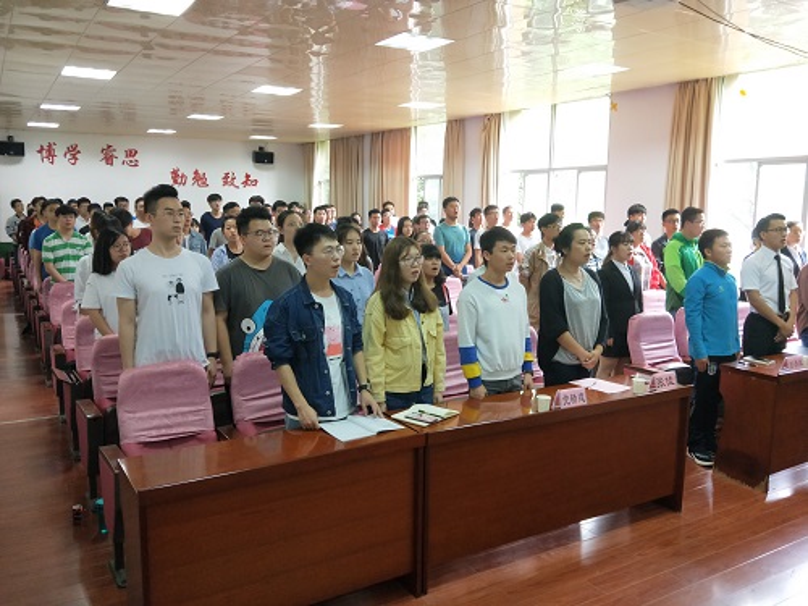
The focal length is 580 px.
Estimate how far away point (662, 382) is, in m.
3.221
